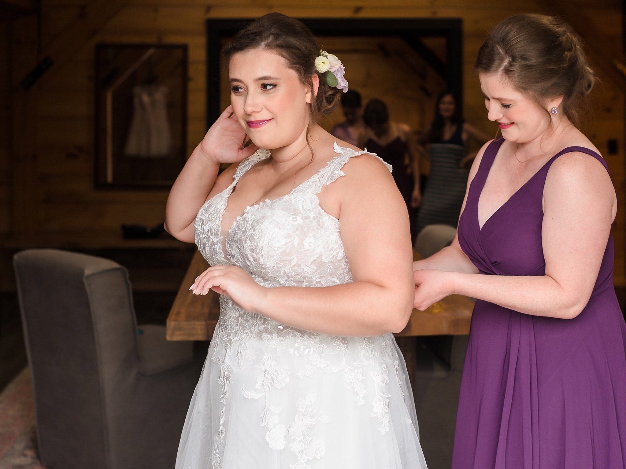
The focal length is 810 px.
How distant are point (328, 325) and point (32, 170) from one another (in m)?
6.25

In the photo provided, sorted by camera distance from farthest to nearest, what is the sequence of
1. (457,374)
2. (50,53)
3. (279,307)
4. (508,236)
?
1. (50,53)
2. (457,374)
3. (508,236)
4. (279,307)

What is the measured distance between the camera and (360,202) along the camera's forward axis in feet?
4.78

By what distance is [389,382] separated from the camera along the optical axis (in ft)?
5.37

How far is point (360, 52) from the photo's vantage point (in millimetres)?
9475

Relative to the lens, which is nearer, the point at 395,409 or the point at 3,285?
the point at 395,409

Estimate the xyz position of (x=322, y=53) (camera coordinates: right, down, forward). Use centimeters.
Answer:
(2, -36, 160)

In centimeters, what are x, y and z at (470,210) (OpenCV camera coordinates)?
(36, -5, 183)

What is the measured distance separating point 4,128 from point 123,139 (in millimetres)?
1010

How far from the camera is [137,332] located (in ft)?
11.0

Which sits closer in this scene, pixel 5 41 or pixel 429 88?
pixel 5 41

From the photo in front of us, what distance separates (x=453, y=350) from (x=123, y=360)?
1219 millimetres

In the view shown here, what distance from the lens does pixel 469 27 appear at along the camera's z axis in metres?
6.97

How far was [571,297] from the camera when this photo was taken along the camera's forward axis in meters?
1.58

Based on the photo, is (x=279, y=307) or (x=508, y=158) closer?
(x=279, y=307)

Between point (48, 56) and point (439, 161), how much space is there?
3524 mm

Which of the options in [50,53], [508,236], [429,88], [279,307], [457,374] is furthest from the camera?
[429,88]

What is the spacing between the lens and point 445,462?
296 centimetres

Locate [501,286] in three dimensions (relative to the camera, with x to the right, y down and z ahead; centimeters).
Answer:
(37, 10, 160)

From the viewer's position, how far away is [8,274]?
23.6 feet

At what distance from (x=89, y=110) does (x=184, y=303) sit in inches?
189

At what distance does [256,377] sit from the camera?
63.0 inches

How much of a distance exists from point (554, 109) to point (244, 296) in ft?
2.53
